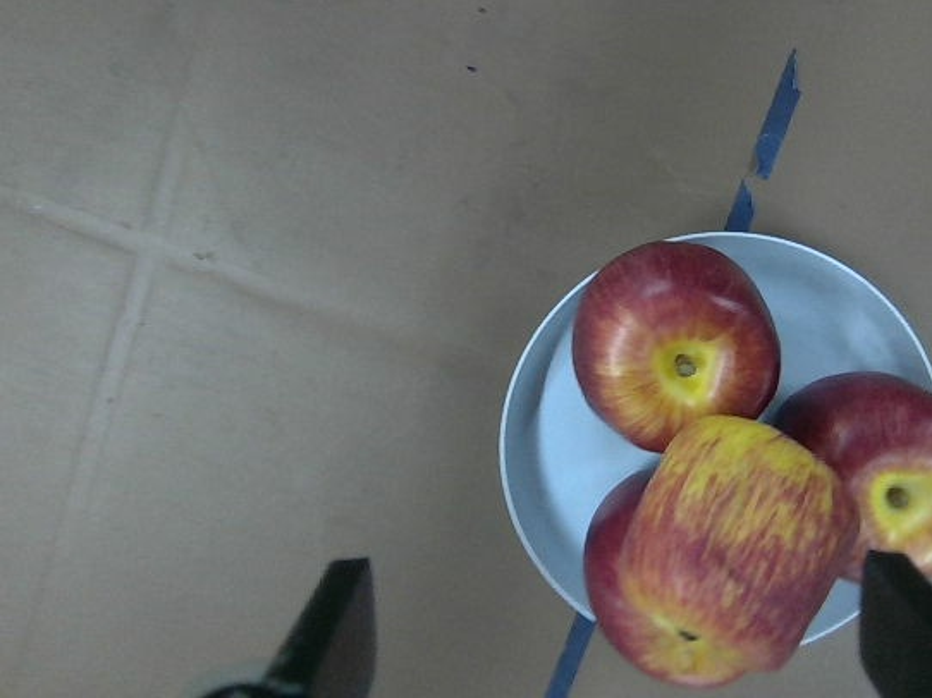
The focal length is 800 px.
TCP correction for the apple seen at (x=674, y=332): right: 2.8 cm, up: 3.1 cm
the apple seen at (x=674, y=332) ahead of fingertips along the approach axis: 11.3 cm
